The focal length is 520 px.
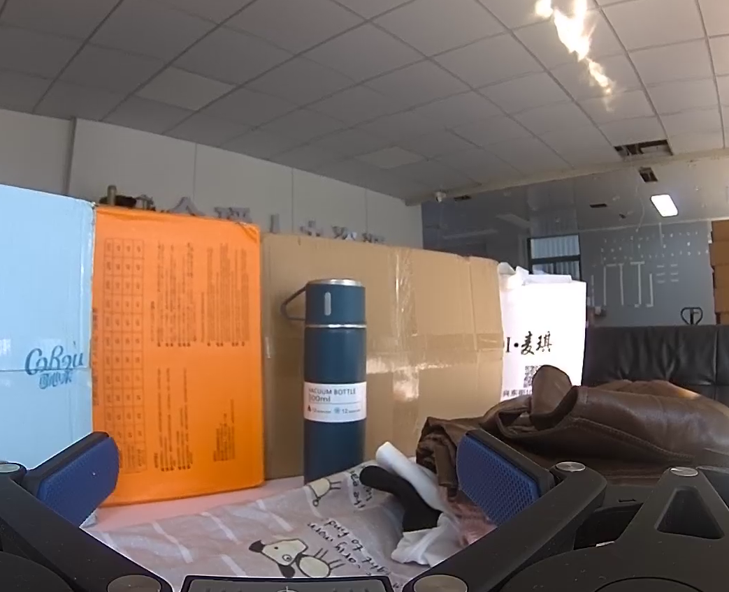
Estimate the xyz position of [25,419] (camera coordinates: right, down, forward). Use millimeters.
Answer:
(-235, 87, 304)

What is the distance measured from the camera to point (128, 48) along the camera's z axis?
8.794 ft

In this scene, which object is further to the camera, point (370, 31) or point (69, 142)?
point (69, 142)

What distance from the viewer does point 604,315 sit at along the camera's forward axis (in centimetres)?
510.2

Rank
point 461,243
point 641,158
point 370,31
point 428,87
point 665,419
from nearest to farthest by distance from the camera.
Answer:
1. point 665,419
2. point 370,31
3. point 428,87
4. point 641,158
5. point 461,243

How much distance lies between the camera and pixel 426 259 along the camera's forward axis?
68.5 centimetres

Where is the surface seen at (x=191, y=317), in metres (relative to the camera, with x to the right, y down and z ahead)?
(-0.163, 0.020, 0.476)

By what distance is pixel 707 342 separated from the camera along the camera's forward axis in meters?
1.221

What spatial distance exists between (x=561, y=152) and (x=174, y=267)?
4.641 meters

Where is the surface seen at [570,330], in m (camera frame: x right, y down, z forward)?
(0.355, 0.057, 0.847)

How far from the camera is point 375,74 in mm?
3237

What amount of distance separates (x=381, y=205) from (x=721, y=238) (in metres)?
3.769

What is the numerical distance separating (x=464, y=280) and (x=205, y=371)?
0.395 metres

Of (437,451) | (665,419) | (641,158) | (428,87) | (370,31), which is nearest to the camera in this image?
(665,419)

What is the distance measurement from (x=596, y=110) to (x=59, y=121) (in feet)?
13.641

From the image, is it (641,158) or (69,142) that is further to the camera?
(641,158)

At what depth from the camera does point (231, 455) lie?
0.487 metres

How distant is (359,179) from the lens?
5.364 metres

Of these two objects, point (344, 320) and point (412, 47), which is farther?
point (412, 47)

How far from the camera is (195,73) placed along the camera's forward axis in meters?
3.102

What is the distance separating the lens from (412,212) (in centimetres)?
620.4

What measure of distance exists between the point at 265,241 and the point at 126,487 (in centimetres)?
28.4

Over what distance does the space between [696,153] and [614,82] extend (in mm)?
1683
